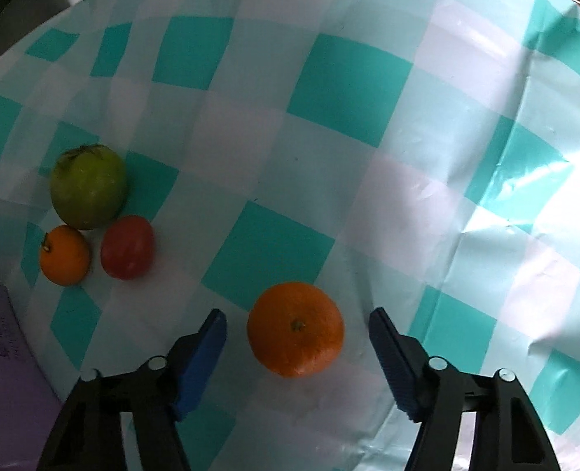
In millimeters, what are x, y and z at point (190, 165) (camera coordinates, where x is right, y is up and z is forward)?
(-66, 47, 156)

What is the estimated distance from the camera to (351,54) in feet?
0.356

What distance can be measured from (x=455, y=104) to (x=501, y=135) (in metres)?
0.030

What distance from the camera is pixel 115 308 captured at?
0.135m

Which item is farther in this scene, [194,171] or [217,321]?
[194,171]

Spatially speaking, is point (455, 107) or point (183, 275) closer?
point (455, 107)

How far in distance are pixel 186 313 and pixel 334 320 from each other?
0.083 metres

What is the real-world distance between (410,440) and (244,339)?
0.348 ft

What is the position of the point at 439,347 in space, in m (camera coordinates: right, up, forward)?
(0.078, -0.057, 0.106)

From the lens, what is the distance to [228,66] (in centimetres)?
12.9

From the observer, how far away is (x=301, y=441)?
0.318 ft

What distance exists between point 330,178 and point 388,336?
0.280ft

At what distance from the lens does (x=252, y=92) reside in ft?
0.434

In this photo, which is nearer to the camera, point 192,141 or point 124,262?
point 124,262

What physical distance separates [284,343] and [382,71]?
13.8cm

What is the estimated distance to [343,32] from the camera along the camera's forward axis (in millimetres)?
103

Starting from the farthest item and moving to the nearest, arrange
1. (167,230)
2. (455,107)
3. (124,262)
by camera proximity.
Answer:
(167,230)
(124,262)
(455,107)

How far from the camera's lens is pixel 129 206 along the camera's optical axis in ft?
0.528

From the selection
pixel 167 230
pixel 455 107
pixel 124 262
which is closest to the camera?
pixel 455 107

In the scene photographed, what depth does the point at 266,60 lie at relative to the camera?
12.3cm

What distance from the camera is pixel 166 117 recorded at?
0.151 m

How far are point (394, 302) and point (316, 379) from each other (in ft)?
0.181

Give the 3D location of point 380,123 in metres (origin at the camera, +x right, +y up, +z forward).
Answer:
(0.047, 0.059, 0.119)
